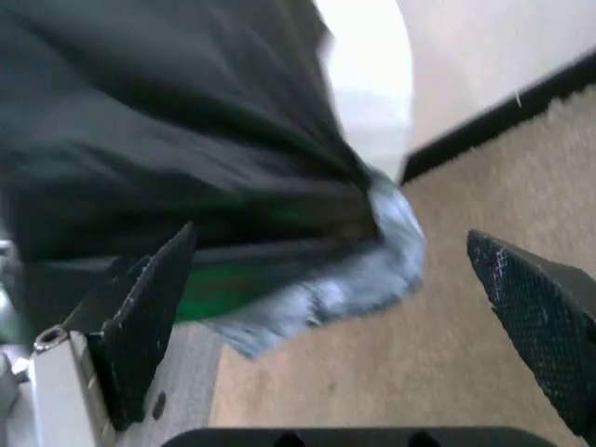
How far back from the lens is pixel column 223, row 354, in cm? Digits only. 84.1
